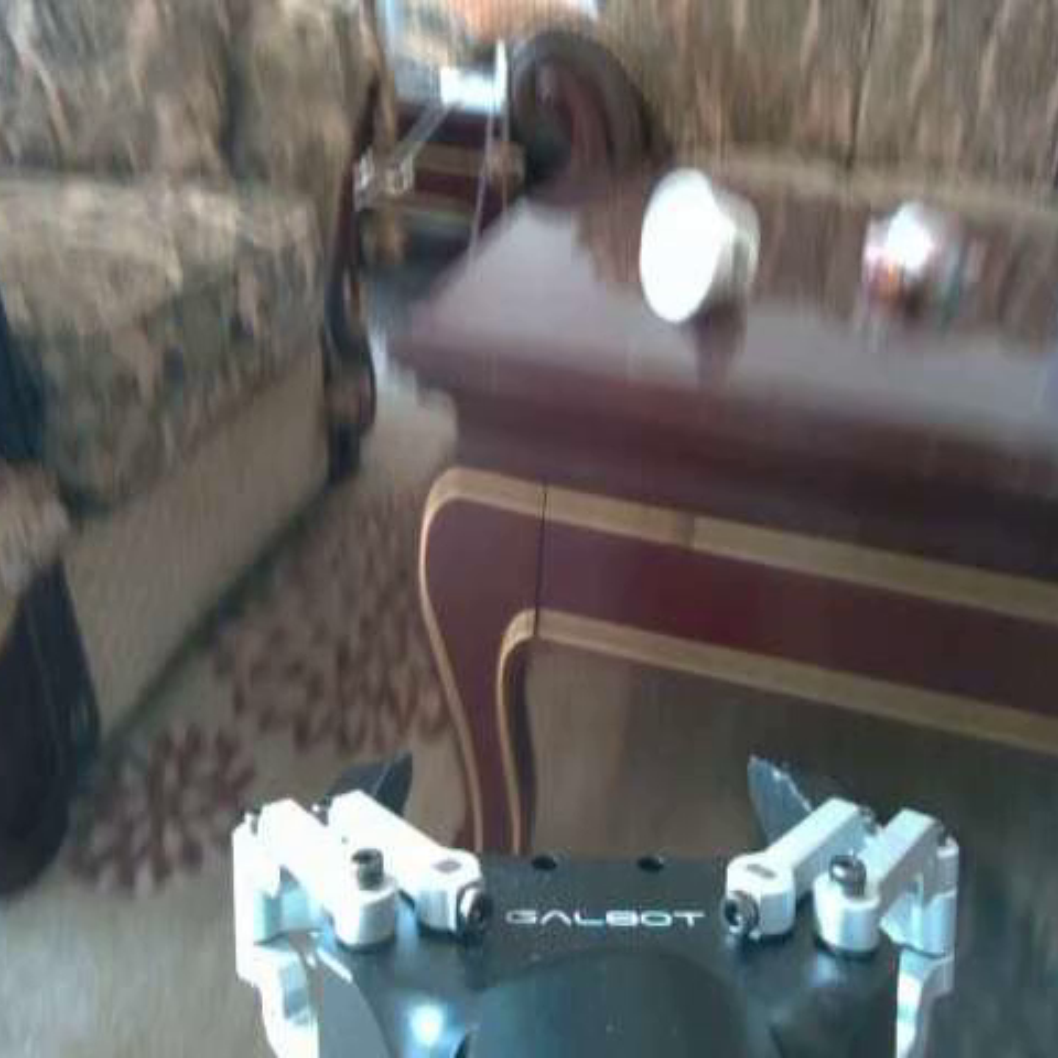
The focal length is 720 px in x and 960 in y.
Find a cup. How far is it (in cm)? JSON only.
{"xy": [695, 243], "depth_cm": 59.3}
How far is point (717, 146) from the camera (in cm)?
180.9
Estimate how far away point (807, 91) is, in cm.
194.7
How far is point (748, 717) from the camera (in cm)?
105.8
